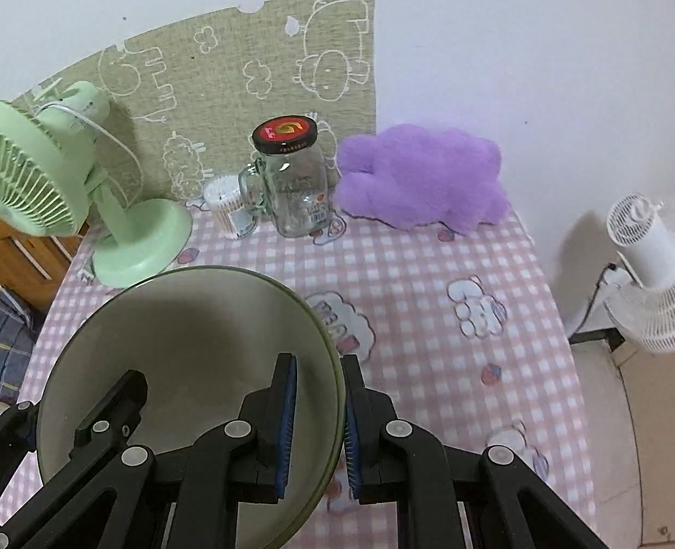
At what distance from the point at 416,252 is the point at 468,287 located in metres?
0.08

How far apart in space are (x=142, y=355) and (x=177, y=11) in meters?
0.39

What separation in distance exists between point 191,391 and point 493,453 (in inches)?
5.60

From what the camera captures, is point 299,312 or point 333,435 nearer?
point 333,435

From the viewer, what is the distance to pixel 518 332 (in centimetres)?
32.6

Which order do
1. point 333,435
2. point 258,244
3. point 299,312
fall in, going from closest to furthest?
point 333,435 → point 299,312 → point 258,244

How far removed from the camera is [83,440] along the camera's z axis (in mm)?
86

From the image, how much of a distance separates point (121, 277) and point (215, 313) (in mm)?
348

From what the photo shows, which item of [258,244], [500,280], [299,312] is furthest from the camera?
[258,244]

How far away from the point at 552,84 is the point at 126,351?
55.2 centimetres

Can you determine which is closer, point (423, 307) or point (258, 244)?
point (423, 307)

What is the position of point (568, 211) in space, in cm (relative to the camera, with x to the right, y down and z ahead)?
(45.0, -12.2, 52.6)

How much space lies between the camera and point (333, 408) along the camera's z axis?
0.10 metres

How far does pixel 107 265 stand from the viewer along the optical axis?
39.7cm

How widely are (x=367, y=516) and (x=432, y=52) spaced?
496mm

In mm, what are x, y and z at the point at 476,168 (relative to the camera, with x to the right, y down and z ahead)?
(174, -131, 374)

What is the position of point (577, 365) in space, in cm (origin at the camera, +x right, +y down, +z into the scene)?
(92.4, 33.8, 99.2)

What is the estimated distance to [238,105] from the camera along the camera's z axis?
1.265 feet

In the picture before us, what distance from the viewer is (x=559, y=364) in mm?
296

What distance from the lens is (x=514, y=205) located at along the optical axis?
0.52m

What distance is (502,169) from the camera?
46.5cm

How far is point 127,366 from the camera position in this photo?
13.1 cm

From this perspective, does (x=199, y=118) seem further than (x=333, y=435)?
Yes
